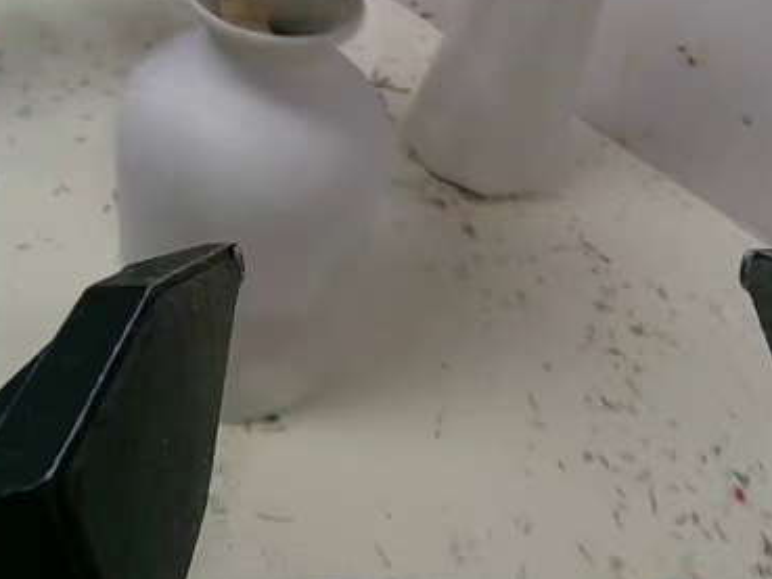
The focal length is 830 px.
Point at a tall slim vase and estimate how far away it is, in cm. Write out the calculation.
Position in the image: (494, 103)
Endpoints: (461, 12), (588, 47)
Apparent size = √((588 - 461)² + (47 - 12)²) = 132 px
True size ≈ 5.8 cm
Distance from the camera = focal length × true size / apparent size = 830 × 5.8 / 132 = 36.5 cm
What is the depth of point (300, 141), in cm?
21.1
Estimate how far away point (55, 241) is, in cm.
31.0
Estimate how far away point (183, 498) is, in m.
0.080
